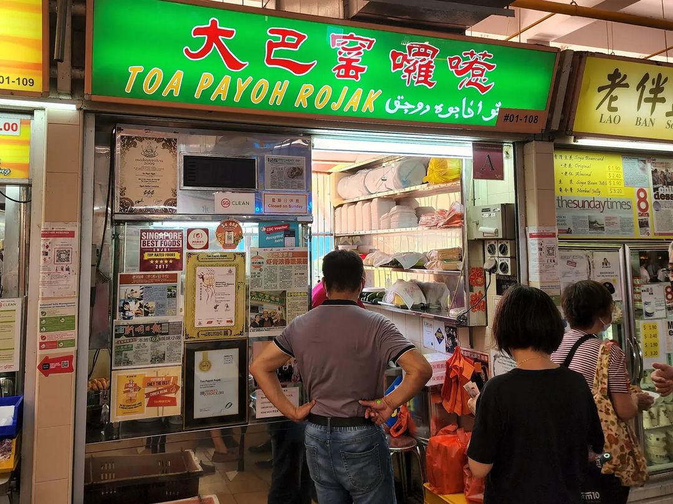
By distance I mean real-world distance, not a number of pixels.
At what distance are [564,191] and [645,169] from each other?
86 cm

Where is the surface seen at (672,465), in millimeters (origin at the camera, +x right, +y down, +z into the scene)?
(2589, 1644, 3826)

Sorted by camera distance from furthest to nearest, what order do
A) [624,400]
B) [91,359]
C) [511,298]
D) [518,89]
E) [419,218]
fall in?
[419,218] > [518,89] > [91,359] > [624,400] > [511,298]

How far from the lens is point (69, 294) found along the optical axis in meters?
2.45

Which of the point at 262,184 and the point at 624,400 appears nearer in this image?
the point at 624,400

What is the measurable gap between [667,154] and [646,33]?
2393mm

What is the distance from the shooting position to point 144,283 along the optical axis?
8.97 ft

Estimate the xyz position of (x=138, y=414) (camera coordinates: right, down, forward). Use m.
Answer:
(-1.08, 0.88, 2.70)

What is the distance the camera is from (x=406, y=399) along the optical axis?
2225 millimetres

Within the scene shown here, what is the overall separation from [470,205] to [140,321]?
262 cm

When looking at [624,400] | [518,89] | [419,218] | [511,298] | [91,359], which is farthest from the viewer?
[419,218]

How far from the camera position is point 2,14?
222 cm

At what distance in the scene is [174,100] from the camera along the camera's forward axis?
253 cm

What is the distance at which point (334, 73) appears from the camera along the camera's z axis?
2.74m

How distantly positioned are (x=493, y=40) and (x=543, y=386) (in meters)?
2.15

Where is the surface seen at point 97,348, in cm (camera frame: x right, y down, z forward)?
(-127, 51, 264)

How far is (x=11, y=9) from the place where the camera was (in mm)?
2232

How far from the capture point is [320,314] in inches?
89.4

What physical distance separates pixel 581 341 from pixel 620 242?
6.76 ft

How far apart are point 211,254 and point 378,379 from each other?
1.22 meters

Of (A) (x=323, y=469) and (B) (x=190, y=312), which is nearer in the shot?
(A) (x=323, y=469)

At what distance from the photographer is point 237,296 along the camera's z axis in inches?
114

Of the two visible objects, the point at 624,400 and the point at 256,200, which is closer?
the point at 624,400
